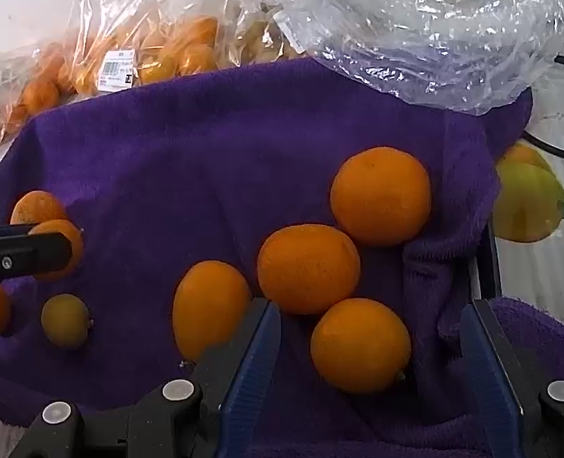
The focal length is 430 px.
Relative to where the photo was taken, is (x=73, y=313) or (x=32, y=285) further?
(x=32, y=285)

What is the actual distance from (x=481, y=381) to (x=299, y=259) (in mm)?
83

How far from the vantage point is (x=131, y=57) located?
1.062ft

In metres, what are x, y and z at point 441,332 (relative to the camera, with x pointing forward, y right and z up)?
(0.137, 0.054, -0.037)

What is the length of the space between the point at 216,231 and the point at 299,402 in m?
0.098

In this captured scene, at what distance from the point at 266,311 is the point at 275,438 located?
0.218 feet

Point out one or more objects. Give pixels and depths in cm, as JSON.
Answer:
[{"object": "orange", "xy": [360, 345], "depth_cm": 13.4}, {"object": "purple towel", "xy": [196, 158], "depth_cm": 25.6}]

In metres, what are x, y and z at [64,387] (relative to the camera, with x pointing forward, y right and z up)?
(0.186, -0.114, -0.080)

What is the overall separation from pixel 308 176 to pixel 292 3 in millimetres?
117

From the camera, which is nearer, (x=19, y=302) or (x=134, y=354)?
(x=134, y=354)

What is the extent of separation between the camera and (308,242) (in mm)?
157

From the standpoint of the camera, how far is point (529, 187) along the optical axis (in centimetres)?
18.3

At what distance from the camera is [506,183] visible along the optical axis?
0.616ft

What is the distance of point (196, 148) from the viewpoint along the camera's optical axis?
262mm

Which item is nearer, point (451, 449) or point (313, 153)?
point (451, 449)

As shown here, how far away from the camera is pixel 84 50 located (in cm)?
35.9

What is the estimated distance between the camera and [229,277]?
0.545 ft

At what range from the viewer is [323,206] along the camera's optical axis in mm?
205
